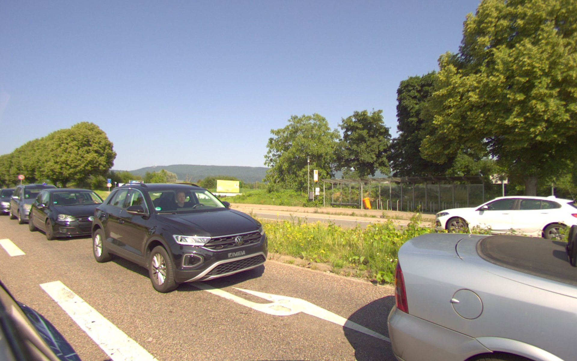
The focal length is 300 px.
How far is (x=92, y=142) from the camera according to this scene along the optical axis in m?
68.6

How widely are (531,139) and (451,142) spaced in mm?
5416

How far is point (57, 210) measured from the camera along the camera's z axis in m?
8.56

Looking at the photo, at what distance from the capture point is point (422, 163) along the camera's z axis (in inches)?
1130

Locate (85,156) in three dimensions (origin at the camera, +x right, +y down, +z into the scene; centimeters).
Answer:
(-4405, -499, 6667)

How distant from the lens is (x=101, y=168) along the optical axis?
69.1 metres

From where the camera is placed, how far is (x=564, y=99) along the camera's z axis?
49.2 feet

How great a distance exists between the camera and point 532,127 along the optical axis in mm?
14425

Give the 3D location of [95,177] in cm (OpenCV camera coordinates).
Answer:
(-4392, -53, 6978)

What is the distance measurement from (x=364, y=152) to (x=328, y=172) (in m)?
4.69

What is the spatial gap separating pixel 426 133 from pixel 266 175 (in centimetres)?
1886

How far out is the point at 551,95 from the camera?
45.9 ft

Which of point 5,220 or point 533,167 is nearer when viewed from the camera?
point 5,220

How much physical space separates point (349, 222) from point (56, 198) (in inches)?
507

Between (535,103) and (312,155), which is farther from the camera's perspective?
(312,155)

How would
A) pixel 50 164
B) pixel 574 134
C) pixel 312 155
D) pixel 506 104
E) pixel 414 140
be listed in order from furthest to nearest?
pixel 50 164
pixel 312 155
pixel 414 140
pixel 574 134
pixel 506 104

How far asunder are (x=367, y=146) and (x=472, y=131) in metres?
13.3

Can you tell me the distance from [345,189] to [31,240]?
29.6 m

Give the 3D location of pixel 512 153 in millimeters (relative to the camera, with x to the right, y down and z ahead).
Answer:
(14143, -1570, 18578)

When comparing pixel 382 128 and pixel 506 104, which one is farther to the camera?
pixel 382 128

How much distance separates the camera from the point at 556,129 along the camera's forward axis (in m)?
14.8

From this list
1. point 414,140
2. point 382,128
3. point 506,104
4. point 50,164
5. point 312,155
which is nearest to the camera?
point 506,104

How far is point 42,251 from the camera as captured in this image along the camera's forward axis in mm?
7024
